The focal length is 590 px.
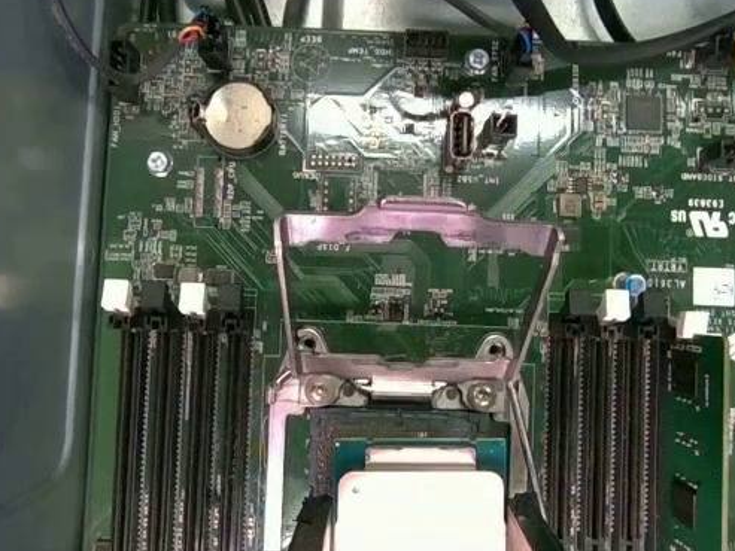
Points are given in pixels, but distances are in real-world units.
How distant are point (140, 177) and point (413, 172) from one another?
83 mm

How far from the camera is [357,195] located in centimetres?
17.9

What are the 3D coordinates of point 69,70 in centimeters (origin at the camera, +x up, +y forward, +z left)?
(5.6, 16.4, 8.2)

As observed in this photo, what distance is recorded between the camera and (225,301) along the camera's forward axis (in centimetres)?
16.0

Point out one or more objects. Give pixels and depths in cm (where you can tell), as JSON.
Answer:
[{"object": "board", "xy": [612, 191], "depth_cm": 17.9}, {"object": "load plate", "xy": [416, 224]}, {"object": "socket", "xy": [410, 432], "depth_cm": 16.0}]

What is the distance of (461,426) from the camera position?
0.164 metres

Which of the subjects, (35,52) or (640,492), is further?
(640,492)

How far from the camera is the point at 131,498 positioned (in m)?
0.173

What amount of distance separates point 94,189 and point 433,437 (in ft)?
0.400

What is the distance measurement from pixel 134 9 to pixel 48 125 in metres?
0.064

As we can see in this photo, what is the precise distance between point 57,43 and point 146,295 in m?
0.071

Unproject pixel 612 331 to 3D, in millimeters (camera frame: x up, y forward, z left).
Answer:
(-16, 169, -71)

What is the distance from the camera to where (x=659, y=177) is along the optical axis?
7.04 inches

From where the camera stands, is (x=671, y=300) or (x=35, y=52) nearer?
(x=35, y=52)

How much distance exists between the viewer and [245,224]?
7.06 inches

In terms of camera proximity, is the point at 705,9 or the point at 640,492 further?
the point at 705,9

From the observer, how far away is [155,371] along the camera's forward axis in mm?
173

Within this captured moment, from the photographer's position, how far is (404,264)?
0.178m
